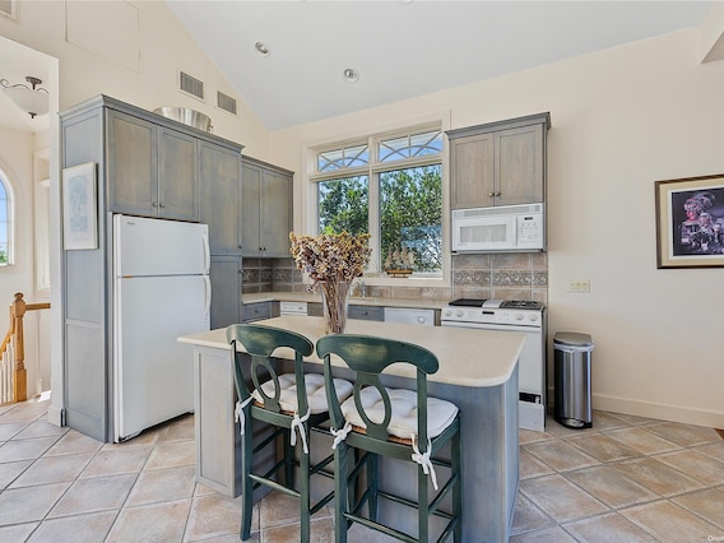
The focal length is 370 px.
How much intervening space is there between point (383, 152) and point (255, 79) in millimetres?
1781

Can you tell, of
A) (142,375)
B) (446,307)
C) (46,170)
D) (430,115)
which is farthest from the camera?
(46,170)

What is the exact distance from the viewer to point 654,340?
3.22m

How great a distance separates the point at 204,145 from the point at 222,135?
1.19 metres

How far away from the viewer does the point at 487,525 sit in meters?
1.58

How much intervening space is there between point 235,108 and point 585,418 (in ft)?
16.2

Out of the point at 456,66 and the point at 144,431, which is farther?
the point at 456,66

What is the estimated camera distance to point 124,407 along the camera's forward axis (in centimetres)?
265

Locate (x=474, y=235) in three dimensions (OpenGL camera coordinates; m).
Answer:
(1.05, 0.34, -3.54)

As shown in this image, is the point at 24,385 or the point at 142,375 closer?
the point at 142,375

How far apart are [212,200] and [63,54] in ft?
5.14

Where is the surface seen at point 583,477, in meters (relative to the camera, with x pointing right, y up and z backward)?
(1.33, -1.24, -2.31)

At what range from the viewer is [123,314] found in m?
2.64

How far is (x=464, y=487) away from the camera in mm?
1613

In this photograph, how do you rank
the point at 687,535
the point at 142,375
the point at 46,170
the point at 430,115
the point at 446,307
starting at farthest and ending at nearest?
the point at 46,170 → the point at 430,115 → the point at 446,307 → the point at 142,375 → the point at 687,535

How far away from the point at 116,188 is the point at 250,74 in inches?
99.1

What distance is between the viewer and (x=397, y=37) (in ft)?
11.9

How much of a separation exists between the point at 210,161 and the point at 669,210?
4003 millimetres

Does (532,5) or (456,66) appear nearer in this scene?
(532,5)

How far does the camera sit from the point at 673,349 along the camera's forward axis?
125 inches

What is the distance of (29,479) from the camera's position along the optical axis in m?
2.15

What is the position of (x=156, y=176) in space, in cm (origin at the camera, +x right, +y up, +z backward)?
(-168, 78, -297)

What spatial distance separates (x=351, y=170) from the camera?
4713 mm
